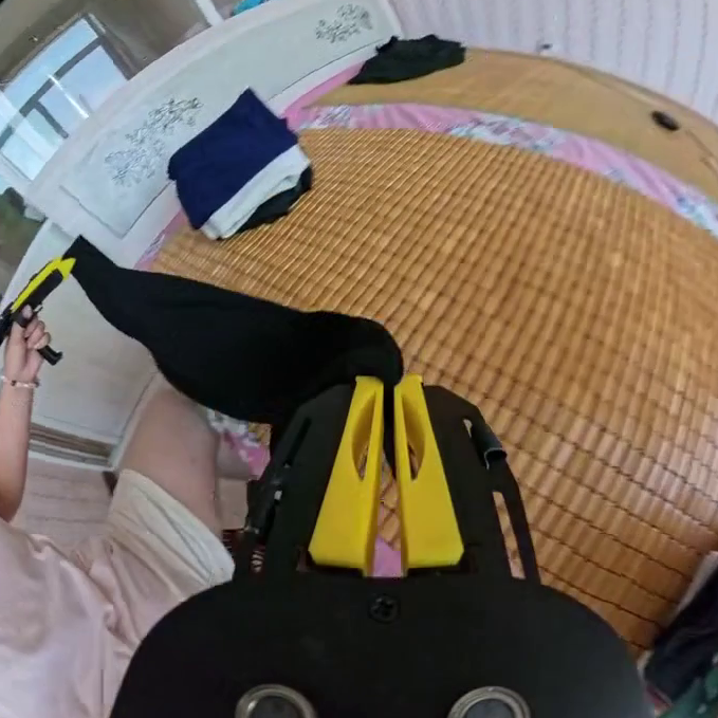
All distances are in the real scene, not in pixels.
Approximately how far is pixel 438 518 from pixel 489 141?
2.723ft

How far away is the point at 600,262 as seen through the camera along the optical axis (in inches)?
14.81

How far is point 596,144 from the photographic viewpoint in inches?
18.64

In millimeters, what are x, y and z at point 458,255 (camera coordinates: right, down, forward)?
(167, -179, 475)

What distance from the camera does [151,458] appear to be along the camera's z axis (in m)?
0.47

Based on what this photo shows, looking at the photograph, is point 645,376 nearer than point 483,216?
Yes

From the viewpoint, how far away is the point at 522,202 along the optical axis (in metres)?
0.47

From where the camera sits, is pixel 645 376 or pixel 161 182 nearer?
pixel 645 376

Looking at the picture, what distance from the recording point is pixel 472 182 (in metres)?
0.54

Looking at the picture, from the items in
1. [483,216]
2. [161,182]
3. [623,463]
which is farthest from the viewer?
[161,182]

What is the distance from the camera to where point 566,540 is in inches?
10.31

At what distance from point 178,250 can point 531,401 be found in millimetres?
1077

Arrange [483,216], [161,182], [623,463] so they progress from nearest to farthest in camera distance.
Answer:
[623,463]
[483,216]
[161,182]

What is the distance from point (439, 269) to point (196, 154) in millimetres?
667

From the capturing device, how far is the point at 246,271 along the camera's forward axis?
0.66 m

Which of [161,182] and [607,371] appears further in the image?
[161,182]

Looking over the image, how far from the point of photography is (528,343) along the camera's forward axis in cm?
37.7

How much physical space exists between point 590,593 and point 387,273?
1.880 feet

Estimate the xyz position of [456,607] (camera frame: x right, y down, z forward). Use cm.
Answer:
(1.7, 4.4, 4.0)

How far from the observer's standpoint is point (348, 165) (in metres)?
0.71

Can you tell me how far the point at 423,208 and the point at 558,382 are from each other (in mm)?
415

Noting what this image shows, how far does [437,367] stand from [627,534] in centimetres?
35.0

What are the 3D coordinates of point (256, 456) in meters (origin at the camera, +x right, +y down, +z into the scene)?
(-0.174, 0.160, 0.467)
